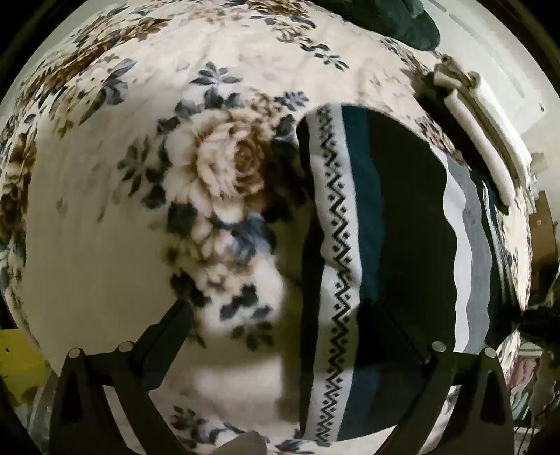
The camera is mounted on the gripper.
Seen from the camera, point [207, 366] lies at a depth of 11.9 cm.
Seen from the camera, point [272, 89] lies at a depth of 18.6 cm.
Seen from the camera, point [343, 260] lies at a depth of 10.7 cm.
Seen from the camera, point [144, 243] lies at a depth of 12.8 cm.
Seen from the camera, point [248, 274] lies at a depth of 14.1 cm.
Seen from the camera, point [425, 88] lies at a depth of 26.7 cm.
